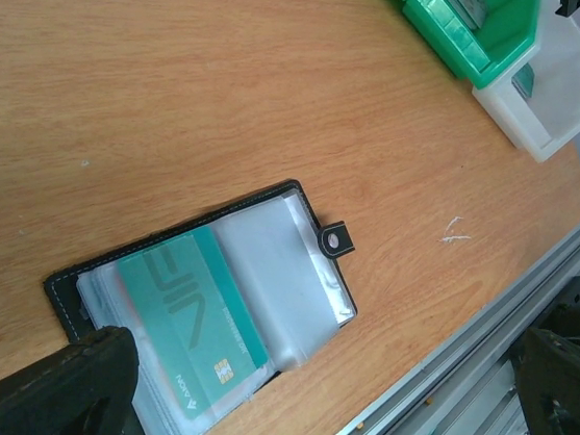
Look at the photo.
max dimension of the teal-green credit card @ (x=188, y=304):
83 mm
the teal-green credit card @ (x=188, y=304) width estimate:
51 mm
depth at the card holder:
239 mm
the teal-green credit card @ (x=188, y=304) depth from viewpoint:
208 mm
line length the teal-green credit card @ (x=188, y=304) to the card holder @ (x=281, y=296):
54 mm
